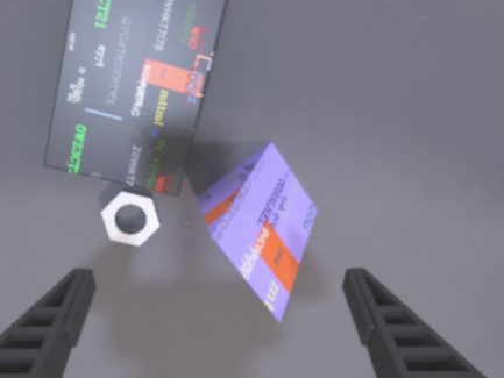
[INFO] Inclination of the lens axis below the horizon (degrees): 73°
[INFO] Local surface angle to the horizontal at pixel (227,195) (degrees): 90°
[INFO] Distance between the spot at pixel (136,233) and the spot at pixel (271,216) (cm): 7.0 centimetres
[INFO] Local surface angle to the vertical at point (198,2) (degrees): 90°
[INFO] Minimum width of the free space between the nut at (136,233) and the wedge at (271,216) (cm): 2.2 centimetres
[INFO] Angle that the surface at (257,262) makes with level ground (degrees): 53°
